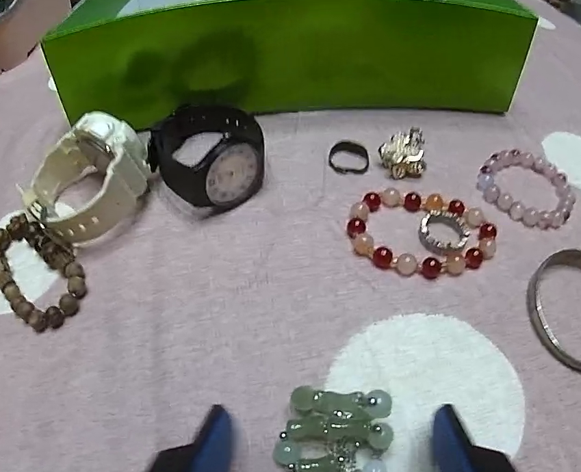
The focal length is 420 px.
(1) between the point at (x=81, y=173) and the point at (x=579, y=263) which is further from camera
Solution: The point at (x=81, y=173).
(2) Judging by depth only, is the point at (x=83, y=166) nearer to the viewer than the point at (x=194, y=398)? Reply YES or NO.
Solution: NO.
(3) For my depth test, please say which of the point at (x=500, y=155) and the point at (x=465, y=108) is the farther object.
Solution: The point at (x=465, y=108).
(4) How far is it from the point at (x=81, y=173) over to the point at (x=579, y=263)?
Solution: 10.2 inches.
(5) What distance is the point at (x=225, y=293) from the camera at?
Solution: 6.2 inches.
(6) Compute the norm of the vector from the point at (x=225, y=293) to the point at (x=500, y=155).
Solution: 6.4 inches.
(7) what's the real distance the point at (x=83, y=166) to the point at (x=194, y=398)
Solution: 5.8 inches.
